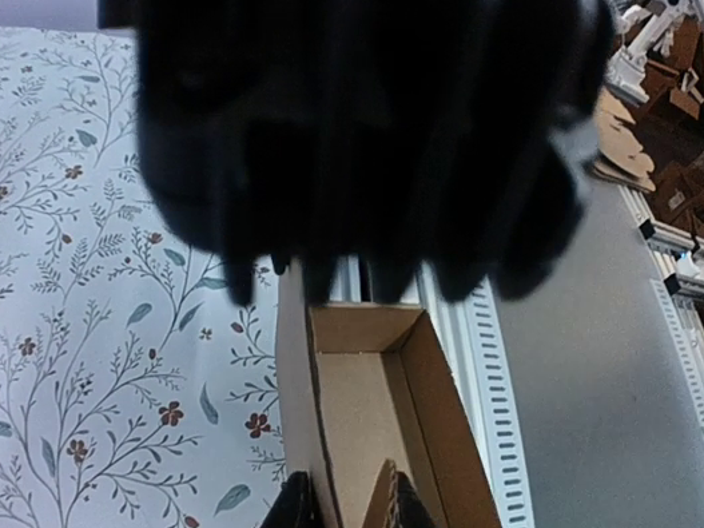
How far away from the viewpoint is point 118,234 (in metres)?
0.36

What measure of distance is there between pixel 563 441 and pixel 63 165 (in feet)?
1.81

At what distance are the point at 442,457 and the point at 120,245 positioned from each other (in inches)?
11.81

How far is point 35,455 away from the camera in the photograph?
240mm

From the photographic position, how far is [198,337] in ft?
1.10

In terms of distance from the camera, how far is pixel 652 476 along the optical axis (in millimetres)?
393

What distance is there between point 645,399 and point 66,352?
0.59 metres

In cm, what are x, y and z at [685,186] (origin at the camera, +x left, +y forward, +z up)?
(-210.0, 230.8, 47.7)

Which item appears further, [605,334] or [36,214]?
[605,334]

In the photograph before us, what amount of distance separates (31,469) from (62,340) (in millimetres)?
100

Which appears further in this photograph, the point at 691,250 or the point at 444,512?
the point at 691,250

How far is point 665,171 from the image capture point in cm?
247.6

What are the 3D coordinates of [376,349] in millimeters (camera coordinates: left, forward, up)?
(-17, 318, -60)

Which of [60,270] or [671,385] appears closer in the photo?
[60,270]

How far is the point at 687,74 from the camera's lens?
10.104 ft

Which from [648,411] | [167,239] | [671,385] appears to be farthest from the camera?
[671,385]

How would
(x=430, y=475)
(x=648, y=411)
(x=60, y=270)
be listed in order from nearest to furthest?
(x=430, y=475) < (x=60, y=270) < (x=648, y=411)

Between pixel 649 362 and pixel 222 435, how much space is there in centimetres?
51.2

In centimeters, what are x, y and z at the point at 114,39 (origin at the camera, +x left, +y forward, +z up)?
(32.1, 50.6, 30.2)

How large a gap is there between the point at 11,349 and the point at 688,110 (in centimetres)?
490.7

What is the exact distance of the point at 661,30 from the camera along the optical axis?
91.3 cm

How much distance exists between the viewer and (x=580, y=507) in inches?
13.73

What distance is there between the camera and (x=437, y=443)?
0.861 feet
